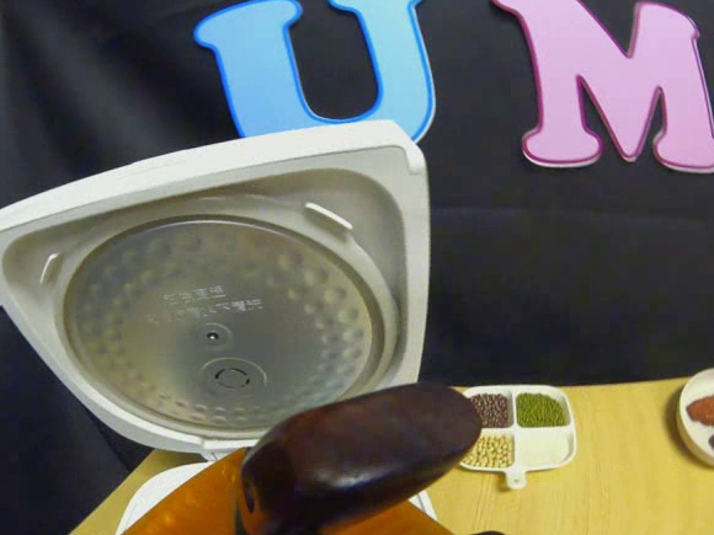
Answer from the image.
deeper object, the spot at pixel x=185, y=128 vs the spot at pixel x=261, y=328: the spot at pixel x=185, y=128
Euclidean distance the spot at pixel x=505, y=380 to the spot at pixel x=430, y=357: 15cm
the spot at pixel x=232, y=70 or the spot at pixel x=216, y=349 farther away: the spot at pixel x=232, y=70
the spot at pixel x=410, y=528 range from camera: 8cm
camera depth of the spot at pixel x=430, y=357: 62cm
